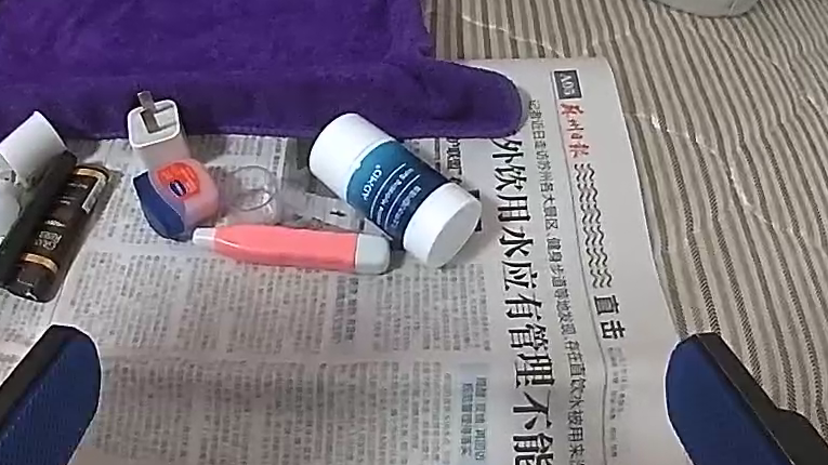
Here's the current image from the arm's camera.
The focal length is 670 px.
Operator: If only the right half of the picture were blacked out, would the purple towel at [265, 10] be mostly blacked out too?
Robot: no
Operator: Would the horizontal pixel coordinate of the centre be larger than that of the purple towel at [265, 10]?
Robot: yes
